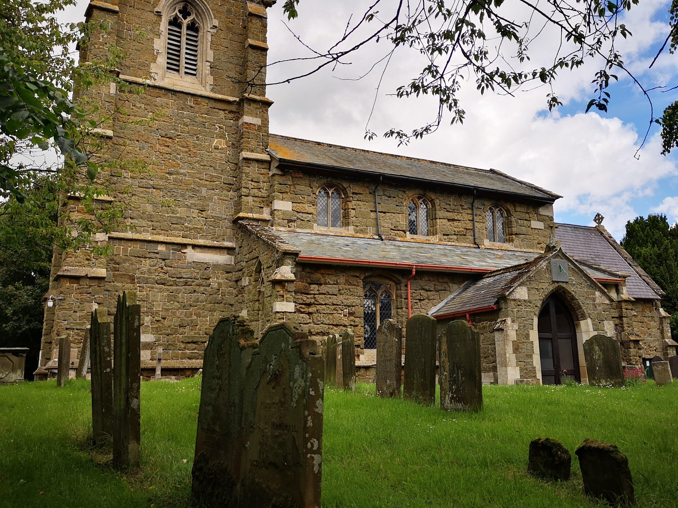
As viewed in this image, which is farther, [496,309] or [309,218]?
[309,218]

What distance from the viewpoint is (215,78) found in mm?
18008

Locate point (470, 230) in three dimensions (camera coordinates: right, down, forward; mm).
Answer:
(4781, -862, 19834)

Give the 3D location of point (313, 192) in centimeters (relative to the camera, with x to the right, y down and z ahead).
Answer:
(-80, -198, 1768)

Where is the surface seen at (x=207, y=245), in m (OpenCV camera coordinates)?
(-3.93, -0.26, 16.71)

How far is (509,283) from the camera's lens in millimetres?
13823

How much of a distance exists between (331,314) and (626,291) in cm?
929

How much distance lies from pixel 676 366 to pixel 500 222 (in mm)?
7711

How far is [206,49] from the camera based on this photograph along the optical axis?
59.2 ft

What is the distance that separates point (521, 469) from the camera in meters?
5.18

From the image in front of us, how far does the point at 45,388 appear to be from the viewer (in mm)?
11916

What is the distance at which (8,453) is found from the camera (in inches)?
231

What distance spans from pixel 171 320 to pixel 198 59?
852 cm

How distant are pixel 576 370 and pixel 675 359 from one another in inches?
233

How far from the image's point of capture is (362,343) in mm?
15575

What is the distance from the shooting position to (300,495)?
364 centimetres

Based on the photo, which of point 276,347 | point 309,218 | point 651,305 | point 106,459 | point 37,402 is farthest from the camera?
point 651,305

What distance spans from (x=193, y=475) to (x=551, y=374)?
12.3m

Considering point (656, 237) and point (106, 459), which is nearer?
point (106, 459)

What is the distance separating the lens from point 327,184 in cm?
1809

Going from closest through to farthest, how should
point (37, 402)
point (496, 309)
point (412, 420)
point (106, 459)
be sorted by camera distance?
point (106, 459) → point (412, 420) → point (37, 402) → point (496, 309)

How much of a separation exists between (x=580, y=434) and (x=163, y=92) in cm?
1520

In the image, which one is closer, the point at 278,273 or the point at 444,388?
the point at 444,388
